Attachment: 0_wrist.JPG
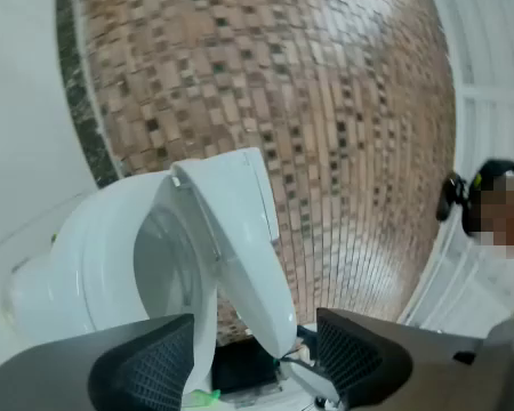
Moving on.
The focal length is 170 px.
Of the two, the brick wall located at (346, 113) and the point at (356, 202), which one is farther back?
The point at (356, 202)
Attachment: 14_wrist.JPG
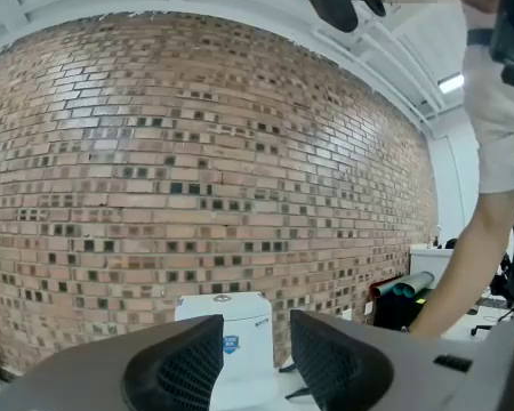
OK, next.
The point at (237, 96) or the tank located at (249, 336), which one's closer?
The tank located at (249, 336)
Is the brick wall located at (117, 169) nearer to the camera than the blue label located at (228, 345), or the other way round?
The blue label
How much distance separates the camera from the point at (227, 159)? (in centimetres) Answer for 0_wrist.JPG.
About 54.9 cm
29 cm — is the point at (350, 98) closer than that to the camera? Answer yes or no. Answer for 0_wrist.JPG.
No
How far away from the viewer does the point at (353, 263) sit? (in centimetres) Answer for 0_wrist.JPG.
About 104.0 cm
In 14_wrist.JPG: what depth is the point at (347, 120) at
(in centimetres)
About 118.2 cm
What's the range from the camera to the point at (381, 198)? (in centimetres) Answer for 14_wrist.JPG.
About 120.4 cm
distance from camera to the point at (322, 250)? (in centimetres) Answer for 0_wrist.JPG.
About 94.9 cm
